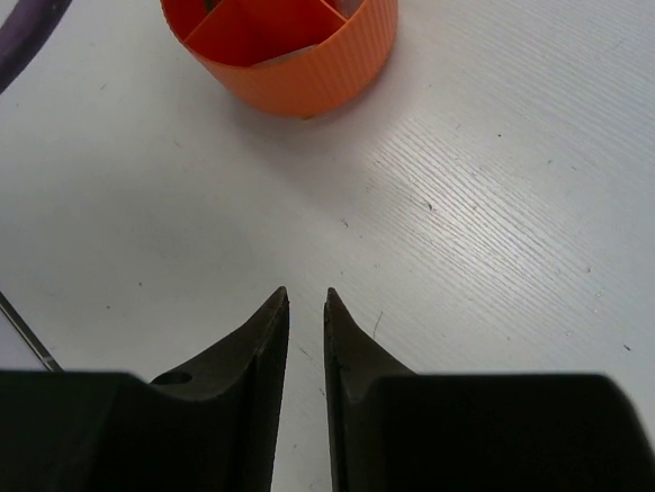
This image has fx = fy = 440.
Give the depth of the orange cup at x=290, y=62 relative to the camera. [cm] 24.6
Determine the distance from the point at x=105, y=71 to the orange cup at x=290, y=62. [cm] 24.8
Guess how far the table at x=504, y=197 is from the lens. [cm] 29.9
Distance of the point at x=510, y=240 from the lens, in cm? 29.4
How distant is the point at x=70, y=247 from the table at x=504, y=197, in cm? 35.7
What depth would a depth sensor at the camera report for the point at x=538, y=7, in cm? 31.2
